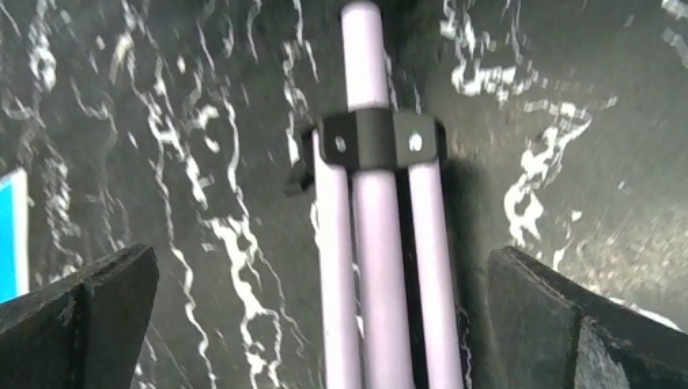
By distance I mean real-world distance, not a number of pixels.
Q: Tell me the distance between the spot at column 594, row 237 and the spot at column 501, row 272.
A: 5.0in.
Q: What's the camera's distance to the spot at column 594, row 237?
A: 9.6in.
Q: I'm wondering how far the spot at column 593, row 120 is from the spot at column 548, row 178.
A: 1.3in.
